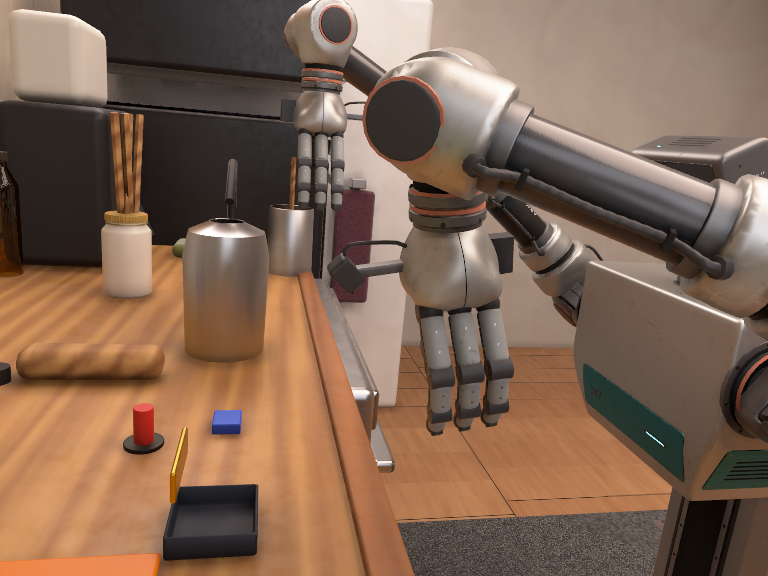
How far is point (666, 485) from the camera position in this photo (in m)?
2.42

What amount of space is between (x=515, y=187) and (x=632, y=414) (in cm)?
68.7

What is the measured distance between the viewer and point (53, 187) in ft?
4.49

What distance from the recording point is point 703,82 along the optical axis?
12.322 ft

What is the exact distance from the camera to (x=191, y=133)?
186.0cm

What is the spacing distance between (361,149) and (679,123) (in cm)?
239.4

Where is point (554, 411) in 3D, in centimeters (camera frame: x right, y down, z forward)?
(87.0, 63.0, 302.4)

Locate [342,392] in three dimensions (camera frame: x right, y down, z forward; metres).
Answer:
(-0.059, 0.148, 0.841)

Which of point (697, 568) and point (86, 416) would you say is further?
point (697, 568)

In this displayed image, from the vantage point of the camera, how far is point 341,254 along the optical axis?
0.45 m

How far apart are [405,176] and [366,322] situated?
27.10 inches

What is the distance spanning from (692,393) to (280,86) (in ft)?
5.85

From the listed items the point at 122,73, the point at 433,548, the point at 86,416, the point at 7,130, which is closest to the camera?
the point at 86,416

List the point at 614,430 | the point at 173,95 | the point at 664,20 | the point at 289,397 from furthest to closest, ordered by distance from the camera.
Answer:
the point at 664,20
the point at 173,95
the point at 614,430
the point at 289,397

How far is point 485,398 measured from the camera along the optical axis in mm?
464

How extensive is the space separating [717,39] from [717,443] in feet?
12.53

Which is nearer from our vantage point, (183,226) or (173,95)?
(183,226)

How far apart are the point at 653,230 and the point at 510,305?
3.63m

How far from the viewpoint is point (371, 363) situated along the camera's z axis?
2804mm

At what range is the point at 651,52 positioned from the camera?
3641mm

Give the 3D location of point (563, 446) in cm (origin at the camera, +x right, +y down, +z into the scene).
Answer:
(80.8, 71.3, 266.6)

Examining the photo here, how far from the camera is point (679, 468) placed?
0.81m

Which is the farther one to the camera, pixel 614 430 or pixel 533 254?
pixel 533 254
